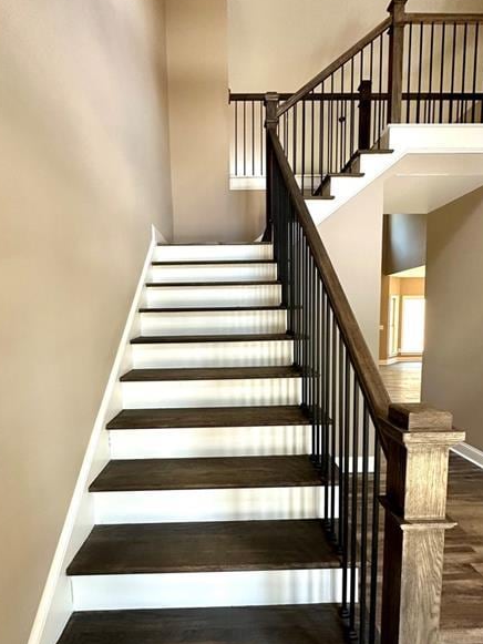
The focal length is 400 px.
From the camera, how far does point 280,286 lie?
270cm

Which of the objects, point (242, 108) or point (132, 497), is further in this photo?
point (242, 108)

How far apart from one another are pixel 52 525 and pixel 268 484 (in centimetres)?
78

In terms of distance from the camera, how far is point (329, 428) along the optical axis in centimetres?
167

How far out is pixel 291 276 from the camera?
7.77 ft

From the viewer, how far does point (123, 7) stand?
252 centimetres

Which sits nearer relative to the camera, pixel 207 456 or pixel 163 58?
pixel 207 456

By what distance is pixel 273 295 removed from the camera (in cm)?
272

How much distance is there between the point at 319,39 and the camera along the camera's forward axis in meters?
5.57

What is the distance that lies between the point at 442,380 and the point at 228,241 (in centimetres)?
271

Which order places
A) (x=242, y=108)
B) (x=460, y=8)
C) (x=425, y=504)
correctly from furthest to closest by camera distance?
(x=242, y=108) > (x=460, y=8) > (x=425, y=504)

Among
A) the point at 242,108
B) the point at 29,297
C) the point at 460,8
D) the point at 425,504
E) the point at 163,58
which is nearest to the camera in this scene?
the point at 425,504

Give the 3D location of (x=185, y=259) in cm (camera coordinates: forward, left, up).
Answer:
(326, 45, 48)

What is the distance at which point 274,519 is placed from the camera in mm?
1581

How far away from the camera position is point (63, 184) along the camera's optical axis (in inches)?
58.1

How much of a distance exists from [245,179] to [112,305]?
304 cm

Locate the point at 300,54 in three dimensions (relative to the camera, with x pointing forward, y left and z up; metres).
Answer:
(5.88, -0.80, 3.61)

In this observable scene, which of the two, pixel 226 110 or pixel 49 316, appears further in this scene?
pixel 226 110

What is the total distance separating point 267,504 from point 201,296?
5.01 feet

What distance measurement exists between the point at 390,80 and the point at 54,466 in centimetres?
368

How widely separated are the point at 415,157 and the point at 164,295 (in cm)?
233

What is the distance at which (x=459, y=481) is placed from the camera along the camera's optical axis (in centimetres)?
322

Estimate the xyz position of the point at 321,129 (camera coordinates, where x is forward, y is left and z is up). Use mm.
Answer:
(3701, -695, 1663)
